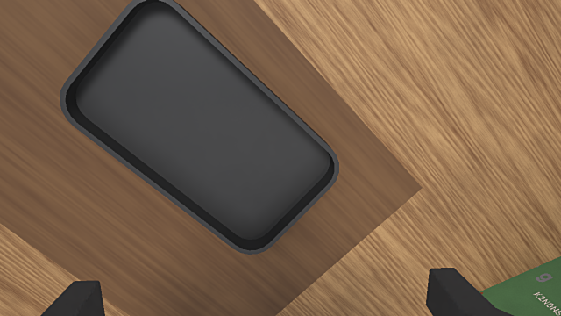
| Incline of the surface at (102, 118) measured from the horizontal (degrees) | 0 |
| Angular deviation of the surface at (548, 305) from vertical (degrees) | 0 |
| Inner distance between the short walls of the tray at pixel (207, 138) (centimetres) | 15.8 |
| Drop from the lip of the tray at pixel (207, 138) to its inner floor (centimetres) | 1.5 |
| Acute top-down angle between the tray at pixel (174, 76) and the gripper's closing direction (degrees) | 44 |
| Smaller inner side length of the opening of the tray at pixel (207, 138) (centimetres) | 8.9 |
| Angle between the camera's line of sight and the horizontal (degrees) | 72 |
